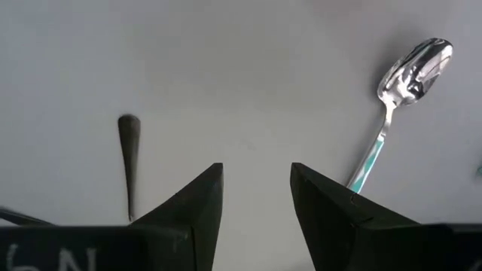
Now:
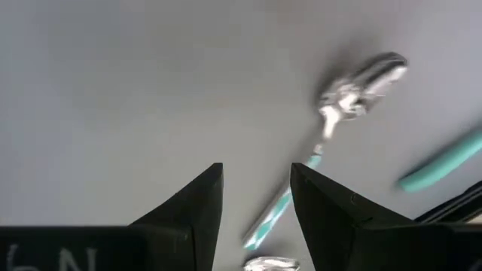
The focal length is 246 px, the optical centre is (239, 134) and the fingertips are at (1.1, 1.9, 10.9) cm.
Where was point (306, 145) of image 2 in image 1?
[372, 131]
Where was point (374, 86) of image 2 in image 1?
[427, 68]
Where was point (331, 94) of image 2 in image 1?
[386, 81]
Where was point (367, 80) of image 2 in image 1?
[418, 63]
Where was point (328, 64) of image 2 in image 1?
[380, 56]
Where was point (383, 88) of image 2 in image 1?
[436, 70]
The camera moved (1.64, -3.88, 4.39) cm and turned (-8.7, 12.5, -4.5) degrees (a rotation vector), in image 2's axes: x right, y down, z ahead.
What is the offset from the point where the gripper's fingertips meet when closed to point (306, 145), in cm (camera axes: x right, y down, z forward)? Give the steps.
Match in image 1: (372, 131)
Lens distortion: small
With the camera's turn undone = (372, 131) rotated by (8.7, -12.5, 4.5) degrees = (311, 103)
Disparity in y = 103 - 145 = -42 px
Pixels from centre = 103 - 134 = -31 px
Depth = (focal length * move down - pixels from centre * move ahead) / disparity = (246 * (-3.88) - (-31) * 4.39) / (-42) = (-954.48 - (-136.09)) / (-42) = -818.39 / (-42) = 19.5 cm
Right of the camera = (x - centre x) * depth / focal length = (306 - 239) * 19.5 / 246 = 5.3 cm
Down from the camera = (y - centre y) * depth / focal length = (145 - 134) * 19.5 / 246 = 0.9 cm
Offset = (right, down, depth) - fingertips = (5.3, 0.9, 19.5) - (1.1, 1.9, 10.9) = (4.2, -1.0, 8.6) cm
Between the fingers? no
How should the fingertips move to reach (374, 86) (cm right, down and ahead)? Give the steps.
Match in image 1: (427, 68)
Lens distortion: small
With the camera's turn undone = (427, 68) rotated by (8.7, -12.5, 4.5) degrees = (365, 50)
Disparity in y = 50 - 86 = -36 px
Pixels from centre = 50 - 134 = -84 px
Depth = (focal length * move down - pixels from centre * move ahead) / disparity = (246 * (-3.88) - (-84) * 4.39) / (-36) = (-954.48 - (-368.76)) / (-36) = -585.72 / (-36) = 16.3 cm
Right of the camera = (x - centre x) * depth / focal length = (374 - 239) * 16.3 / 246 = 8.9 cm
Down from the camera = (y - centre y) * depth / focal length = (86 - 134) * 16.3 / 246 = -3.2 cm
Offset = (right, down, depth) - fingertips = (8.9, -3.2, 16.3) - (1.1, 1.9, 10.9) = (7.8, -5.1, 5.4) cm
Between the fingers? no
